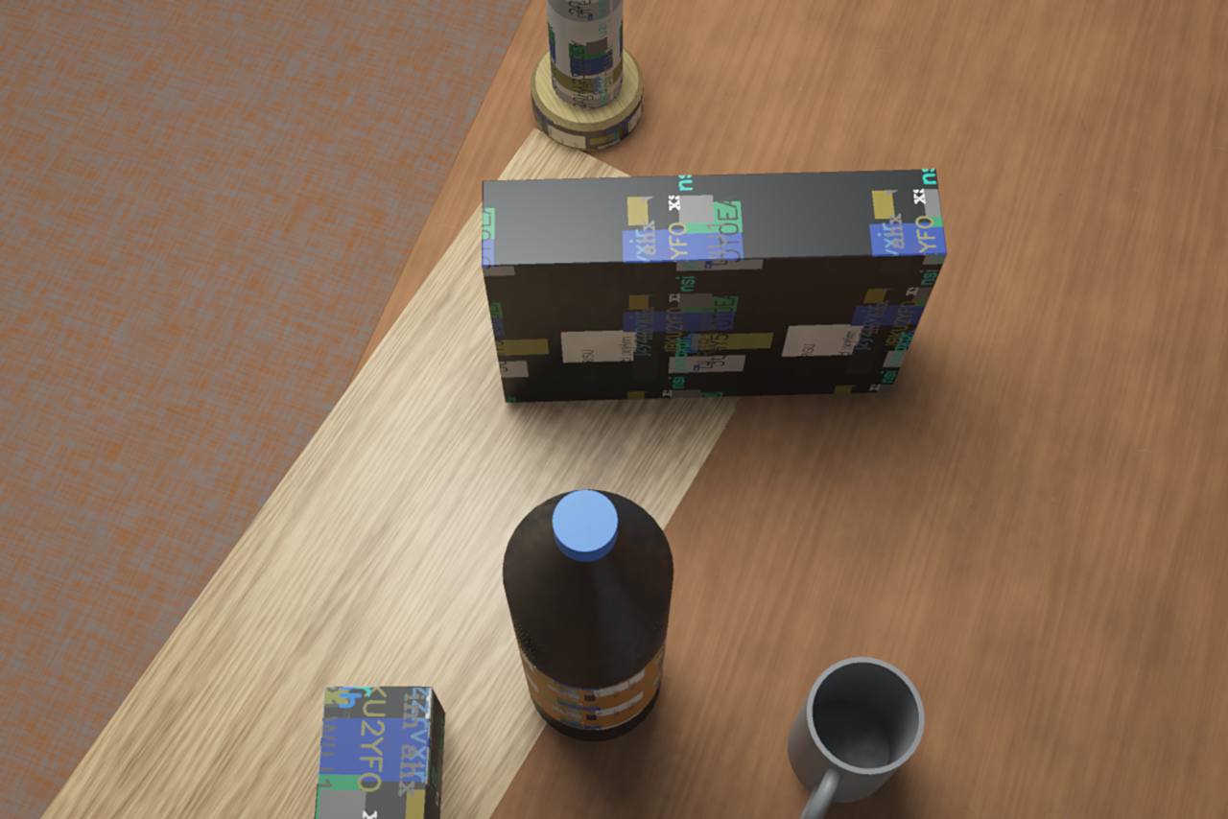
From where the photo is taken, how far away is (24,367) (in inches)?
80.41

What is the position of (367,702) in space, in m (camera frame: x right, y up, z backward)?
(-0.147, -0.175, -0.900)

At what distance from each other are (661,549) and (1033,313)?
17.72 inches

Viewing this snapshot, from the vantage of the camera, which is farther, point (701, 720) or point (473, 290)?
point (473, 290)

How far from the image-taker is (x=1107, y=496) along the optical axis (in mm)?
1034

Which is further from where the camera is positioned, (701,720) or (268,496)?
(268,496)

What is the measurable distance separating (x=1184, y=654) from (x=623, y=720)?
0.376 metres

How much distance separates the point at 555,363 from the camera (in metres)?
1.003

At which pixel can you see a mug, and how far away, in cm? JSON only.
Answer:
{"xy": [855, 731], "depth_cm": 96.8}

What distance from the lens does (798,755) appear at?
0.924 metres

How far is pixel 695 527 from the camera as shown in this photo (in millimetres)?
1026

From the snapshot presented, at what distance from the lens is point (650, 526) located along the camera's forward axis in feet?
2.519

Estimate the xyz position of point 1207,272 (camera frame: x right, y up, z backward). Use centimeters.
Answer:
(43.3, 10.0, -110.2)

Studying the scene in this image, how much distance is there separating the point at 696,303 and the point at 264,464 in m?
1.184

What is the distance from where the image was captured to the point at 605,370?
1.015 meters

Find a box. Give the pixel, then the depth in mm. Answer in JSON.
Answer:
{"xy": [708, 282], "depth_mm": 903}

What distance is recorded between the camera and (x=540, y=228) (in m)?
0.885

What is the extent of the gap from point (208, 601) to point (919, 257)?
51.4cm
